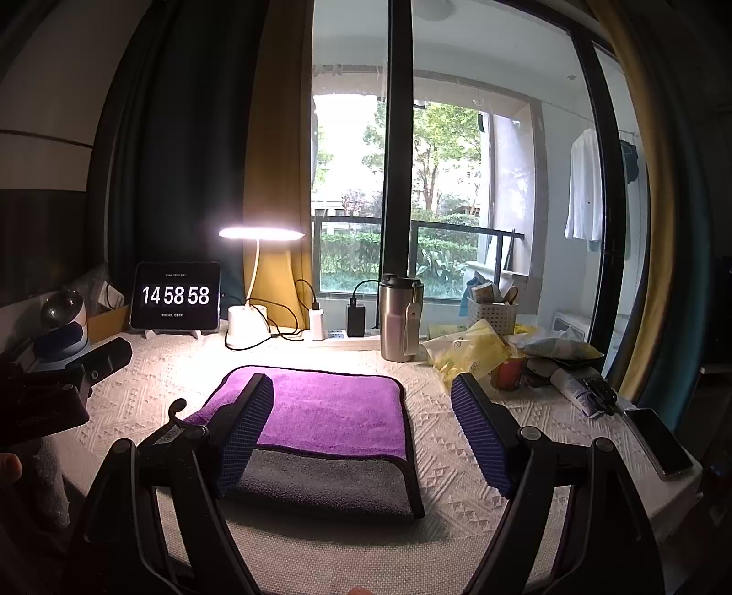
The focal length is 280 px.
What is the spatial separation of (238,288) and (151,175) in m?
0.429

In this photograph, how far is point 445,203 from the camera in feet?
7.768

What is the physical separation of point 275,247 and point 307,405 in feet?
1.186

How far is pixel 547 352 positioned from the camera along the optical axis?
420mm

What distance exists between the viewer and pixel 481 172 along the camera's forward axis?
2.254m

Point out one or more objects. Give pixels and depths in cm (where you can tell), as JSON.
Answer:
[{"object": "phone", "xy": [659, 441]}, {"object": "towel", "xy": [329, 412], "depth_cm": 36.1}]

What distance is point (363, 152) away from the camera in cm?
149.2

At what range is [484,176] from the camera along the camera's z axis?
2264 mm

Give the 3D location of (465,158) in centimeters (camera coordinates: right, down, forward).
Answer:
(94.5, -128.6, 223.4)

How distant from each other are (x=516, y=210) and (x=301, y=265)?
90.79 inches

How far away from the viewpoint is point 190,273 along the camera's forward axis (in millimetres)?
614

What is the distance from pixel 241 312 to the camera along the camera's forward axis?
1.926ft

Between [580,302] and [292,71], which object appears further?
[580,302]

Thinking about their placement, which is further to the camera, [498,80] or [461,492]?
[498,80]

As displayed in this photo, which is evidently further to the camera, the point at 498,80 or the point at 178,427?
the point at 498,80

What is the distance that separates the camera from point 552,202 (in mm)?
1869

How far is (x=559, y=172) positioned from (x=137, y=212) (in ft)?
8.948

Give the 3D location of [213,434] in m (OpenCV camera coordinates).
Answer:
(-0.045, 0.041, 0.071)
